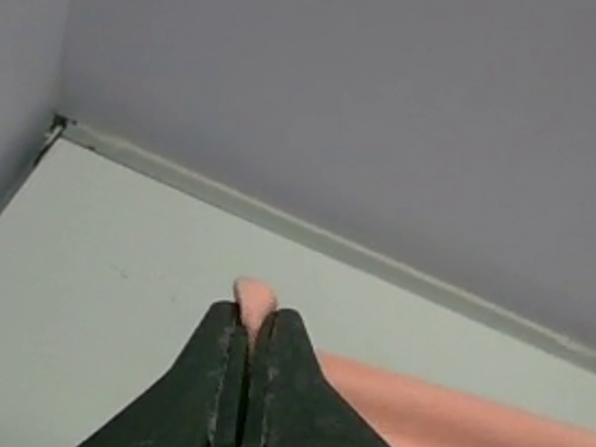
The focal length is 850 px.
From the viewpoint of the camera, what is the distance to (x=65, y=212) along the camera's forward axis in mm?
827

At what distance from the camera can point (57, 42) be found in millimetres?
838

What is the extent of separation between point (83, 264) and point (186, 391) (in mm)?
717

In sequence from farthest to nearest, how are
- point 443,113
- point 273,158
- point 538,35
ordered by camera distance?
point 273,158 > point 443,113 > point 538,35

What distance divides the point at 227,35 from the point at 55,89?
0.718 ft

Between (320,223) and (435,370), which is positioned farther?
(320,223)

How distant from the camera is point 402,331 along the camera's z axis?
869 mm

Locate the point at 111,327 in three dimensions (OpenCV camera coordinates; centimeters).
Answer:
(-16.8, 9.3, 75.7)

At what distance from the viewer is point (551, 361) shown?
908 mm

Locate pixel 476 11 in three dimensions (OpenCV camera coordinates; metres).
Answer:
(0.152, -0.181, 0.723)

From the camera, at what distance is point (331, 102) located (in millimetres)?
825

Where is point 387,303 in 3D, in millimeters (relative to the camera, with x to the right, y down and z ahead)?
(94, 84, 888)

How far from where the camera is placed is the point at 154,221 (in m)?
0.856

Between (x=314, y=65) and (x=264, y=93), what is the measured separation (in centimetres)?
6.4

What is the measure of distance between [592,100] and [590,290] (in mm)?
237

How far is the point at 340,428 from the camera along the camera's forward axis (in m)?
0.090

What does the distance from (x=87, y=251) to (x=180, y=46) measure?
0.218 m

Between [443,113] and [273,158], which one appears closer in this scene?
[443,113]

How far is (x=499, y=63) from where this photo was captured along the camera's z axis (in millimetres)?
750

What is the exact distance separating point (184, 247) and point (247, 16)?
23.4cm

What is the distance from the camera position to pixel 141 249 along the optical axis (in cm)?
82.7

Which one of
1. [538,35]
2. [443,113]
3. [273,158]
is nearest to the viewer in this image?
[538,35]
